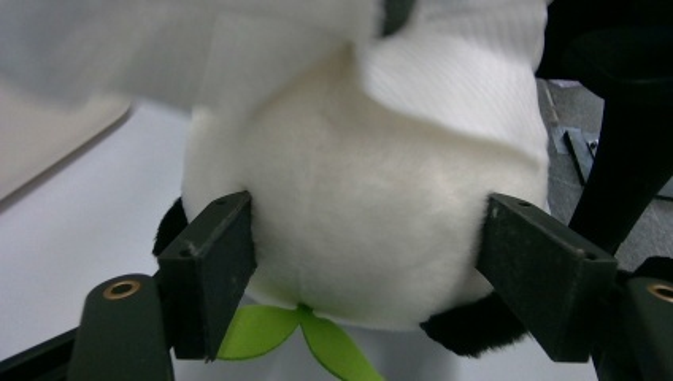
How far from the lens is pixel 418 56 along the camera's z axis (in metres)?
0.102

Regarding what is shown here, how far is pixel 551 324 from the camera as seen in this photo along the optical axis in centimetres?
6.3

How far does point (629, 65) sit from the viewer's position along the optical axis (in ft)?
0.869

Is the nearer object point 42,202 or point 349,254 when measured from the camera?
point 349,254

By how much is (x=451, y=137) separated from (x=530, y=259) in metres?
0.033

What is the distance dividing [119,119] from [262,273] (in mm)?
230

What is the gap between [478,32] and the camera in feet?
0.351

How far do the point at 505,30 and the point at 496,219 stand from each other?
0.208 feet

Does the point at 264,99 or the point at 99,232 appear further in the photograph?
the point at 99,232

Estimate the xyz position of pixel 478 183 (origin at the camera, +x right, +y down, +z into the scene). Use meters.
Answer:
(0.037, -0.002, 0.089)

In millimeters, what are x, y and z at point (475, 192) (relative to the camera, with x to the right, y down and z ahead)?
(36, 1, 89)

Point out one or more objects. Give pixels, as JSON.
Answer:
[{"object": "green leaf", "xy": [327, 340]}]

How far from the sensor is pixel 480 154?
0.292ft

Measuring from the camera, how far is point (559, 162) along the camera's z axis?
1.223m

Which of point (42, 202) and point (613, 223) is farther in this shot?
point (613, 223)

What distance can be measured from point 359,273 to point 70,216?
0.196 metres

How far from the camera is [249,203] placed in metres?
0.092

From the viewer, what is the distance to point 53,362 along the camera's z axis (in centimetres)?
5.7
